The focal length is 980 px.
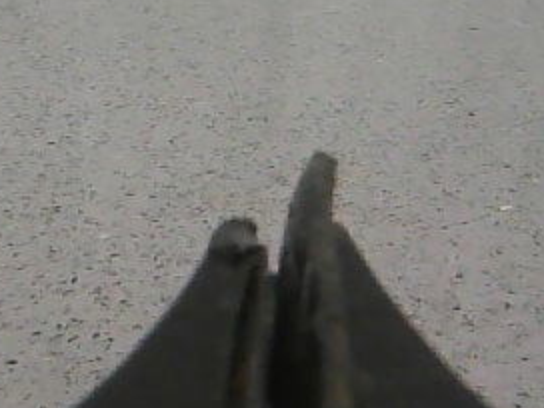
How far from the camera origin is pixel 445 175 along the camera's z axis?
15.90 inches

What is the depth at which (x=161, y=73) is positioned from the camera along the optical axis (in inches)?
19.35

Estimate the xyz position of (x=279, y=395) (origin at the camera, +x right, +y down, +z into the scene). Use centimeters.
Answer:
(0.1, 2.0, 10.8)

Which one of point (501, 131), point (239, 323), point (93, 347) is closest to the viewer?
point (239, 323)

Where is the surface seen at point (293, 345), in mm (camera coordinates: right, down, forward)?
(2, 14, 105)

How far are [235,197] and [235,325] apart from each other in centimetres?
27.9

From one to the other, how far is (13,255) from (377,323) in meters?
0.25

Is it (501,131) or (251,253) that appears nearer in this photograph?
(251,253)

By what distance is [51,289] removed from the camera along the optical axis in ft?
1.02

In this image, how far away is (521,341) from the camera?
30.1 centimetres

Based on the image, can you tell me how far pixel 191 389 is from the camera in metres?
0.08

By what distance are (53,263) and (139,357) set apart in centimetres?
24.3

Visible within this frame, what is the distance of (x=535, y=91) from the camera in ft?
1.66

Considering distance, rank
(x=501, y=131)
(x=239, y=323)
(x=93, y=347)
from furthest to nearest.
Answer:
1. (x=501, y=131)
2. (x=93, y=347)
3. (x=239, y=323)

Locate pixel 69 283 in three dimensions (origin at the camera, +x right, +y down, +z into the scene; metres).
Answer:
(-0.063, 0.024, 0.314)

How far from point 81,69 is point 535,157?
0.737 ft

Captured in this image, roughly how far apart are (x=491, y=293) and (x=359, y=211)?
0.213ft

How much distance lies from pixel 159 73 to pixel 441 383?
0.42 metres

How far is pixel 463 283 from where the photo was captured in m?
0.33

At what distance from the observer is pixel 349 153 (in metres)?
0.42

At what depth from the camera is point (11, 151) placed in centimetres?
39.8

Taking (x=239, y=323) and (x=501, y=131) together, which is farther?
(x=501, y=131)
